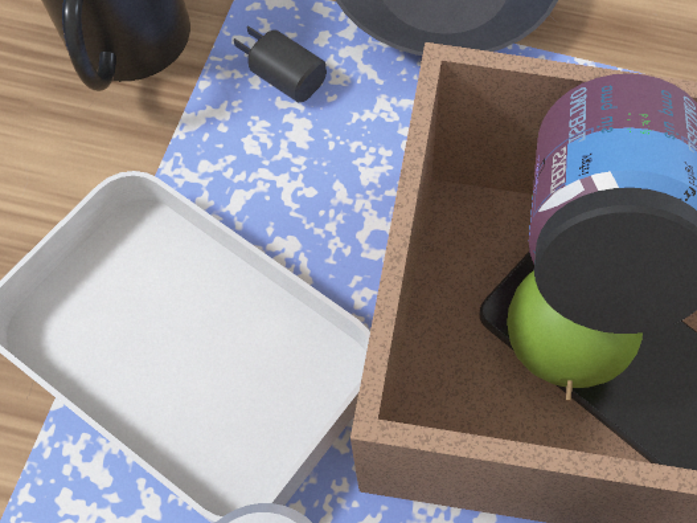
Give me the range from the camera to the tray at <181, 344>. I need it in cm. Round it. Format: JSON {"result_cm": 51}
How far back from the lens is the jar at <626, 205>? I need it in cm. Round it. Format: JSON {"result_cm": 35}
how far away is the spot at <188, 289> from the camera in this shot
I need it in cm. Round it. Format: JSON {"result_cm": 52}
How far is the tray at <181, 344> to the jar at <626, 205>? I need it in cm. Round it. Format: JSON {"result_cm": 26}
